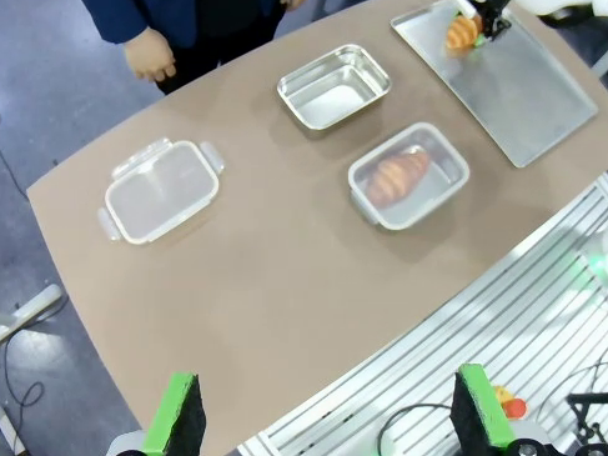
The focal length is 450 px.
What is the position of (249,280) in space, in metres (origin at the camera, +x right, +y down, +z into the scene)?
(-0.088, 0.083, 0.718)

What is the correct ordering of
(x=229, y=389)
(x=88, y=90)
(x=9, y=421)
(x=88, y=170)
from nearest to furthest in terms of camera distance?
(x=229, y=389) → (x=88, y=170) → (x=9, y=421) → (x=88, y=90)

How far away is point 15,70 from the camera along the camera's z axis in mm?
1862

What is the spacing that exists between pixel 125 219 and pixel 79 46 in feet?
5.44

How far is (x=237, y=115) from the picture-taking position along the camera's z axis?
0.81m

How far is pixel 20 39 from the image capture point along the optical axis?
6.325 ft

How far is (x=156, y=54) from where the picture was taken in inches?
30.01

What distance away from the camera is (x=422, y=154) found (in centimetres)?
78.4

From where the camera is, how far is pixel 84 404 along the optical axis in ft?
4.77

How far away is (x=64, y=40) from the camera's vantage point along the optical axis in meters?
1.92

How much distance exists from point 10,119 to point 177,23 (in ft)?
4.95

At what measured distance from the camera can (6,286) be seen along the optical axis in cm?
156.3

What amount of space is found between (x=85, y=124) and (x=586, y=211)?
186.6cm

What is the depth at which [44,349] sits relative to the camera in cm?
150.6

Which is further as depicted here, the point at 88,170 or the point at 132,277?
the point at 88,170

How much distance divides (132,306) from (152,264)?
0.255ft

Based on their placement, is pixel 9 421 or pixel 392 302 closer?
pixel 392 302

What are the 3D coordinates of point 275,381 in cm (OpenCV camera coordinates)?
(-4.6, 23.7, 67.3)

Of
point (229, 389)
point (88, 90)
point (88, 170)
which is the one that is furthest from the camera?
point (88, 90)

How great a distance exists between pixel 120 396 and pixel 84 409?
16.2 cm

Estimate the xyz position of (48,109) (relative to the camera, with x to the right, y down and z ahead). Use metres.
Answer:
(-1.168, -0.552, 1.798)

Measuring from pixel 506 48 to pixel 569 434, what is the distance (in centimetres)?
85.3

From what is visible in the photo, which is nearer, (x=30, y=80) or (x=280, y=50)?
(x=280, y=50)
